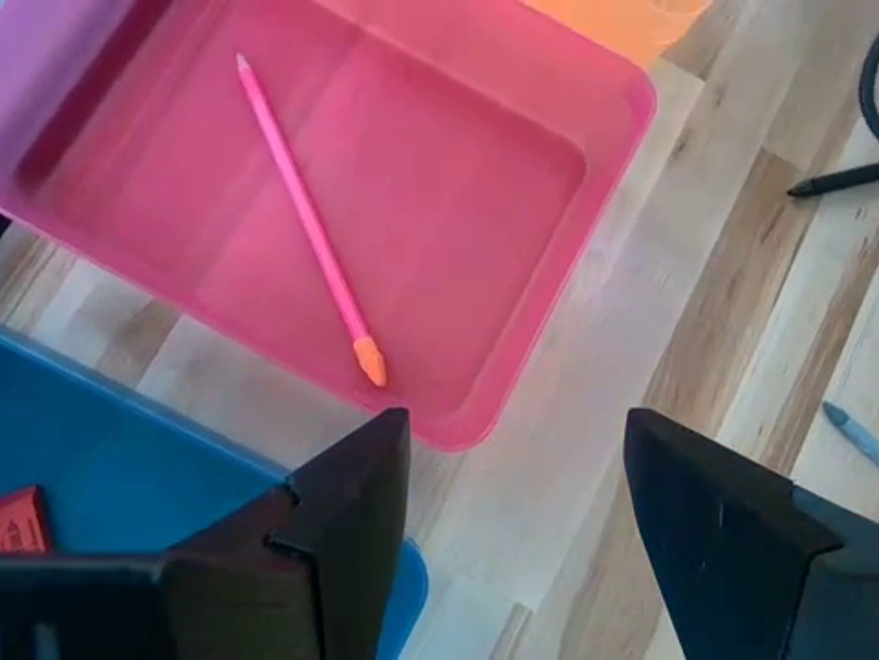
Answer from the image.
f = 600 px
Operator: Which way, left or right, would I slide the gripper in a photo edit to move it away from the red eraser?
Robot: Right
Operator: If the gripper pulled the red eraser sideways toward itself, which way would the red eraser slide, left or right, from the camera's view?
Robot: Right
